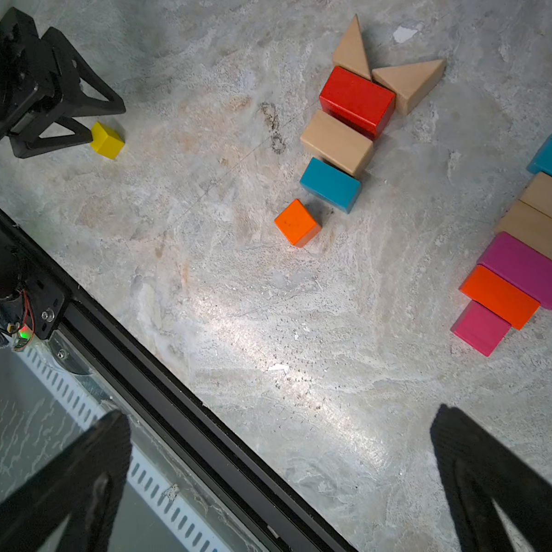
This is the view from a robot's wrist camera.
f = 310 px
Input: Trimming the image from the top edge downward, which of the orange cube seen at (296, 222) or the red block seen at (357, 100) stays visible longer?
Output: the orange cube
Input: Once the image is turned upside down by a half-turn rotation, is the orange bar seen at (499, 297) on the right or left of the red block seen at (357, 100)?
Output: left
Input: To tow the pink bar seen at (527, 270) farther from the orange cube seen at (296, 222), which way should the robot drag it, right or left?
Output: right
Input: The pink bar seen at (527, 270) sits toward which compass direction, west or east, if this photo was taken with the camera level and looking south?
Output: west
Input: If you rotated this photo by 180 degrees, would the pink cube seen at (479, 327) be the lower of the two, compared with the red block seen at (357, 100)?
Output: no
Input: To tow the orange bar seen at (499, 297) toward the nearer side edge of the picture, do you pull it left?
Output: no
